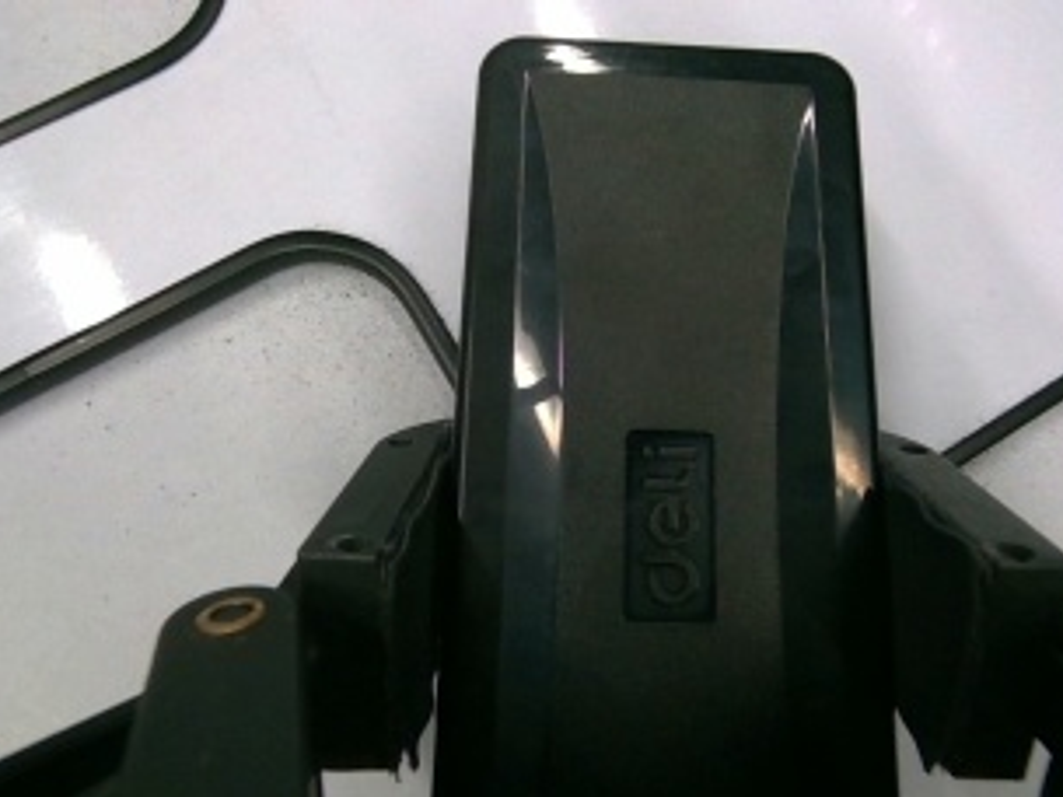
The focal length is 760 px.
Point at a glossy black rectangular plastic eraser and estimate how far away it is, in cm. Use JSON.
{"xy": [666, 641], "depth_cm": 7.5}
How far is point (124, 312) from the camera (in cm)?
11.8
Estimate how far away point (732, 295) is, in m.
0.08
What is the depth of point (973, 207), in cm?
12.5
